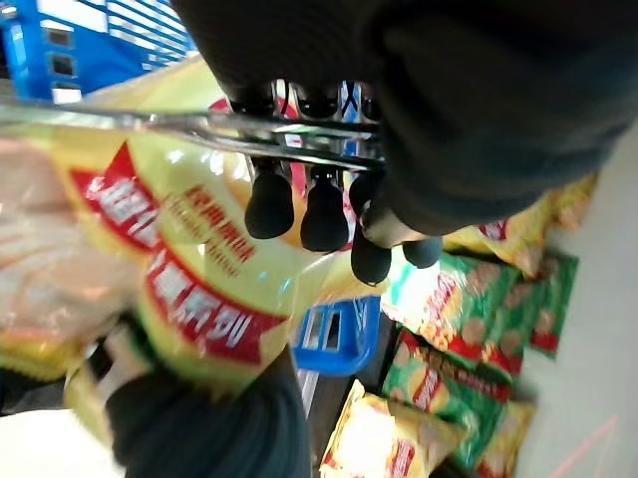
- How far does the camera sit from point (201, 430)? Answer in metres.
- Roughly 0.139 metres from the viewpoint.
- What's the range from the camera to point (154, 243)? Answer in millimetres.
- Roughly 155 millimetres from the viewpoint.
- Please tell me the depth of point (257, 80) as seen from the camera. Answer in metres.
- I'd estimate 0.074 metres.
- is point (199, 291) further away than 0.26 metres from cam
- no
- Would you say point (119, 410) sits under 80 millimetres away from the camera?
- no
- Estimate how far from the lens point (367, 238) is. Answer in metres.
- 0.120 metres, roughly.
